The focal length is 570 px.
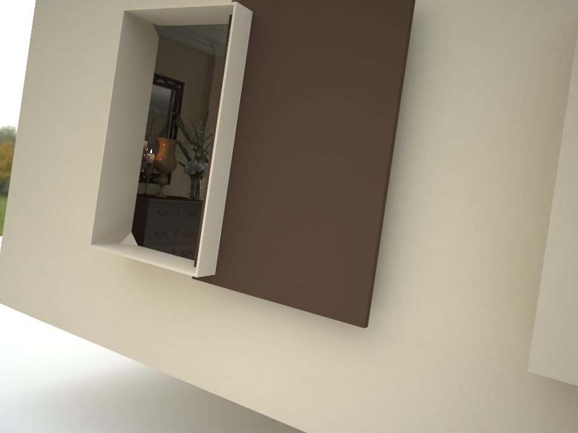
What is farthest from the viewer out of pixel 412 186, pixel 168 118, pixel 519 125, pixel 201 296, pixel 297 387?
pixel 168 118

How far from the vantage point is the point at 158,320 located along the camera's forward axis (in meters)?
3.29

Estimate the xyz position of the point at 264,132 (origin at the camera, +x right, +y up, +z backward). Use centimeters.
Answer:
(-12, 41, -277)

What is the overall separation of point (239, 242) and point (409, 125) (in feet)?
3.28

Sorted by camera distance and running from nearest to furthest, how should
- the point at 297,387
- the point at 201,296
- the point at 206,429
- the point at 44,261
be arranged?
the point at 297,387 < the point at 201,296 < the point at 44,261 < the point at 206,429

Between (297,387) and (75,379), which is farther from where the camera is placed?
(75,379)

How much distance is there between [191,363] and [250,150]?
1231 mm

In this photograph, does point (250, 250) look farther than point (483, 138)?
Yes

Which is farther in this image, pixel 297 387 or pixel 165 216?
pixel 165 216

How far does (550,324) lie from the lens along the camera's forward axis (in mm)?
1947

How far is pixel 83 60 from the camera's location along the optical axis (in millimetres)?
3695

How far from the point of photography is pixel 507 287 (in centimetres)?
229

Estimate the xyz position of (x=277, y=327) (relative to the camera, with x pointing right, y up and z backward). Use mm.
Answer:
(-57, -552, -2859)

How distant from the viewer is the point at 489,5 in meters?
2.33

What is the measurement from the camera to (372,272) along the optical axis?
2456 mm

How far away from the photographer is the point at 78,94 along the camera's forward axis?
371 centimetres

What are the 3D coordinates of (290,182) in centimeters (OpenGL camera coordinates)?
(1, 16, -268)

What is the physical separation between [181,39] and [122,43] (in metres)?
2.17

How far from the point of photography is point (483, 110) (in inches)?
92.2

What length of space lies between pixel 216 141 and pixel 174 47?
282cm

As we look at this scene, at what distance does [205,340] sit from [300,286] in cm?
76

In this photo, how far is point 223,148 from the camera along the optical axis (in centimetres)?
280

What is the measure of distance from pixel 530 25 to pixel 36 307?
11.3 ft
